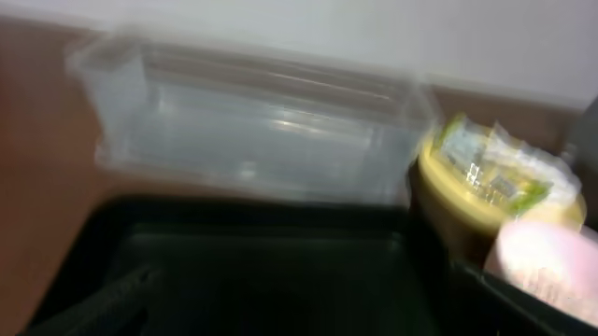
Query: Is the wrapper seen at (487,168) leftward or rightward of the gripper?
Result: right
Query: find the forward offset of the tub seen at (252,131) from the fingertips along the gripper's pointing direction
Give it in cm.
Result: 28.1 centimeters
Query: Work out how far left or right the tub seen at (252,131) is from the claw. Give it in cm.
Result: left by 5.9 centimeters
Query: Would the hand remain short of the wrapper seen at (487,168) following a 50 centimeters forward move along its axis? (yes/no)
Result: no
